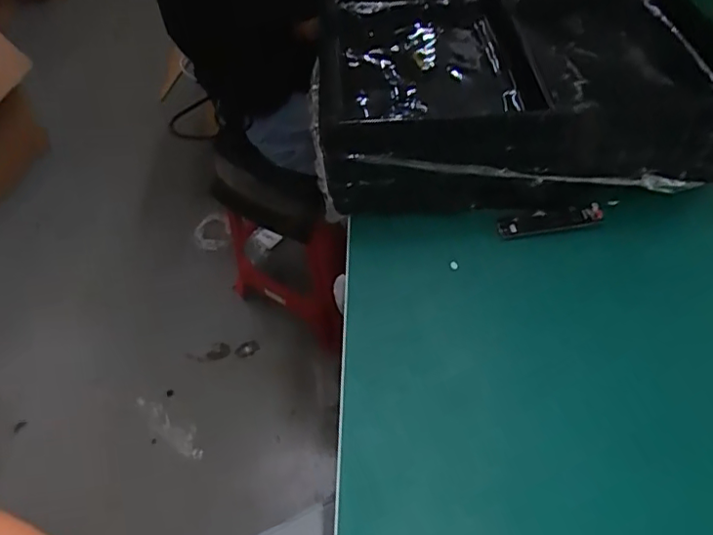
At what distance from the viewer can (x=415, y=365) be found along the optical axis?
0.44 m

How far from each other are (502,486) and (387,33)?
1.780ft

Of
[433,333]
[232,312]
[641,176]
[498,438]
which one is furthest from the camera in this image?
[232,312]

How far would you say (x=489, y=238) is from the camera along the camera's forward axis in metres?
0.50

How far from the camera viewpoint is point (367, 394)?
428mm

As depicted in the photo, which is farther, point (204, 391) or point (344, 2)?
point (204, 391)

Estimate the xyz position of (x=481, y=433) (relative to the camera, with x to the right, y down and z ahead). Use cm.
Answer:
(9.0, 12.1, 41.7)

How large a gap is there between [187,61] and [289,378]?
641 millimetres

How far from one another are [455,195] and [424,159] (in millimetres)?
49

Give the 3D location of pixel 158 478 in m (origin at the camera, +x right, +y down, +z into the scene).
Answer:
(-0.404, 0.432, 1.177)

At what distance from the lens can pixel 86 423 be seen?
117.7cm

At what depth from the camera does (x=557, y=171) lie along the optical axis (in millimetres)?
494

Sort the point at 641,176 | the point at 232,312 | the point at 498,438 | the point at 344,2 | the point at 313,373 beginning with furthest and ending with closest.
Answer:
the point at 232,312 > the point at 313,373 > the point at 344,2 > the point at 641,176 > the point at 498,438

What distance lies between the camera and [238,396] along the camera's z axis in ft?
4.00

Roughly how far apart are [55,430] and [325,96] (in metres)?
1.01

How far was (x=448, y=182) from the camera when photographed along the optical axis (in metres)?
0.49

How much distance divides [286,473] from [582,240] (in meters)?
0.88

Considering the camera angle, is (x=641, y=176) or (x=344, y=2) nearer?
(x=641, y=176)

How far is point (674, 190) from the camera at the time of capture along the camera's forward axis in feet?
1.70

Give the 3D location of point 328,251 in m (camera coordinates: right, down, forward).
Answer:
(-0.052, -0.030, 1.085)

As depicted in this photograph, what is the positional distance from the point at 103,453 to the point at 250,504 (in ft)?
1.03

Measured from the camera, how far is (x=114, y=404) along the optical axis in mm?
1186

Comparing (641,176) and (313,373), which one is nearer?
(641,176)
